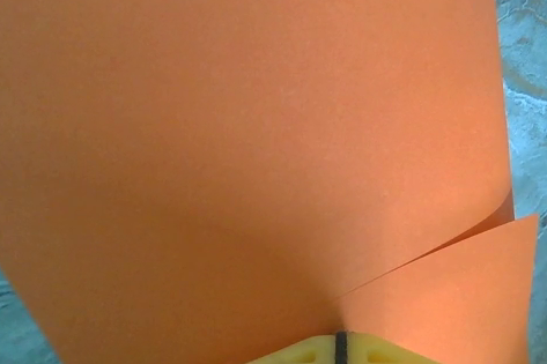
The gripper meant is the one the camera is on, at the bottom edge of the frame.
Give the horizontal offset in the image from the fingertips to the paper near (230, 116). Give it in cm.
left: 1.8
